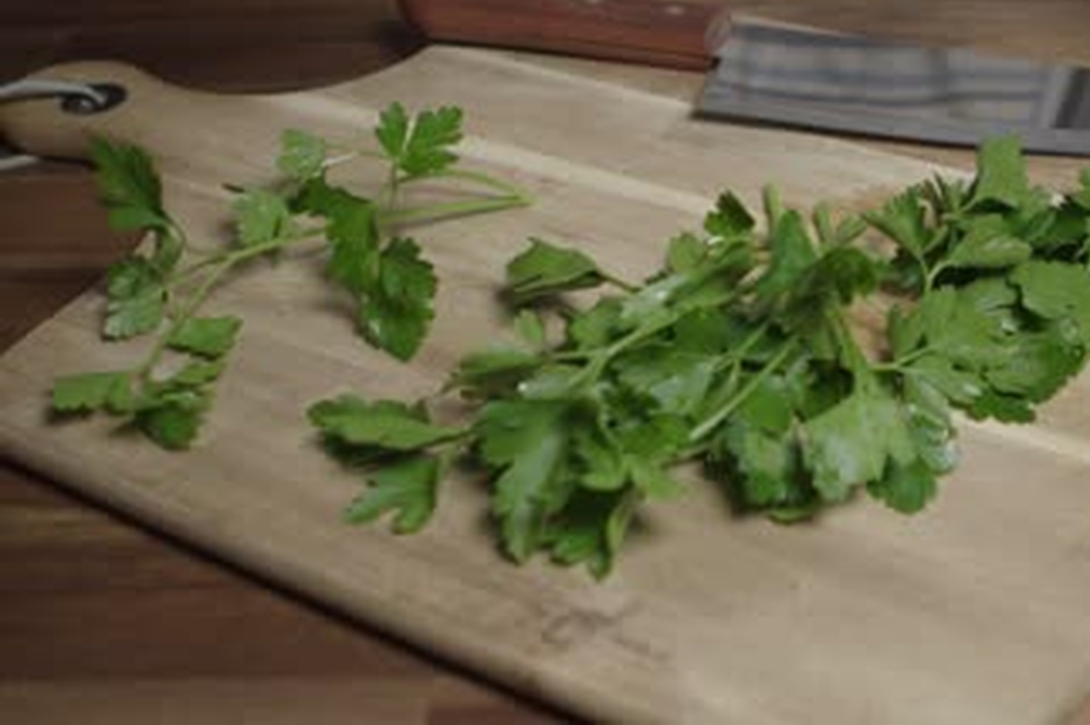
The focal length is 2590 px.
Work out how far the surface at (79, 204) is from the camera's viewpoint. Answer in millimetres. 906 millimetres, roughly.
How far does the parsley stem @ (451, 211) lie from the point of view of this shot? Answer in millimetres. Estimated at 859 millimetres.
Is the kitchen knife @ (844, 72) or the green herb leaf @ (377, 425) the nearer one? That's the green herb leaf.
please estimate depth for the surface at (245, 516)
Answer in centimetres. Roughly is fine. Depth: 74 centimetres.
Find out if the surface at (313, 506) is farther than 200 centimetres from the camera nope
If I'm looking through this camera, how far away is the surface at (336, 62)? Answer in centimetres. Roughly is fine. 99 centimetres.
